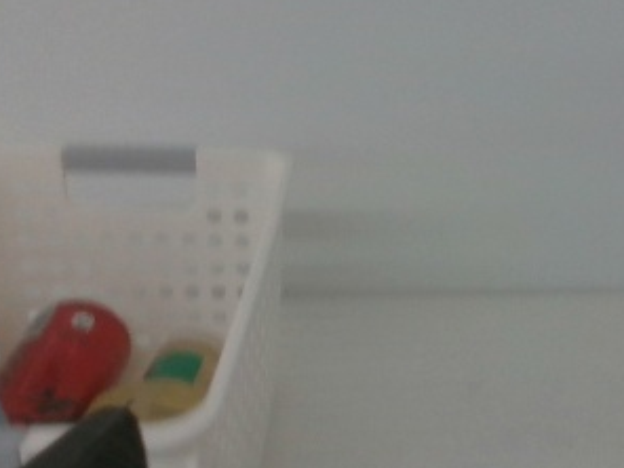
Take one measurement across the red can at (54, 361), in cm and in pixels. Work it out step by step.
Actual size: about 4.9 cm
Opposite edges: (24, 340), (100, 393)
Size in pixels = sqrt((100 - 24)^2 + (393 - 340)^2) = 93 px
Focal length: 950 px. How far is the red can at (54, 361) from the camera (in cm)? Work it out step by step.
Distance from the camera = focal length * actual size / size in pixels = 950 * 4.9 / 93 = 50.1 cm
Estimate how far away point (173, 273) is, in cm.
55.6
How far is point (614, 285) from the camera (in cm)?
69.4
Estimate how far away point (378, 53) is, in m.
0.606
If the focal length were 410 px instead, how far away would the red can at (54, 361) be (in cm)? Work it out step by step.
Distance from the camera = focal length * actual size / size in pixels = 410 * 4.9 / 93 = 21.6 cm
